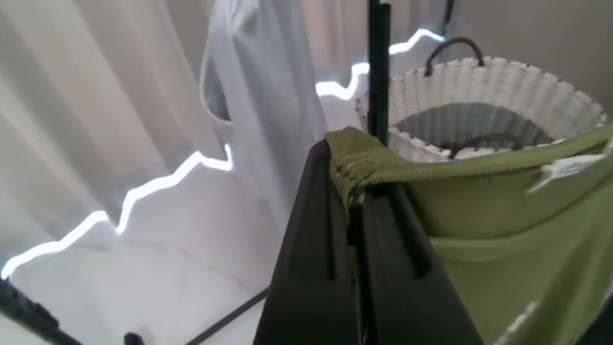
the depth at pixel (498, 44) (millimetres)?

1582

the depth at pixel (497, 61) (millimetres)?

1024

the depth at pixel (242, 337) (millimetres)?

1104

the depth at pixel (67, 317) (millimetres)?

1201

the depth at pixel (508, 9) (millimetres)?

1487

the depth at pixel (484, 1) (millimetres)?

1545

